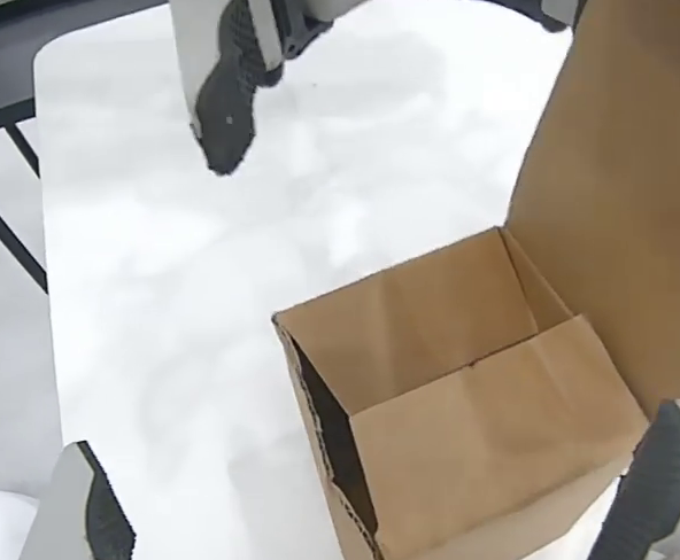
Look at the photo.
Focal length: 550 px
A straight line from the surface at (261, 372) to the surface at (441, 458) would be 136 mm long.
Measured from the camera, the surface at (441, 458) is 136 mm away.
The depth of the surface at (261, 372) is 256 mm.
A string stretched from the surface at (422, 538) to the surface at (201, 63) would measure 120 mm.
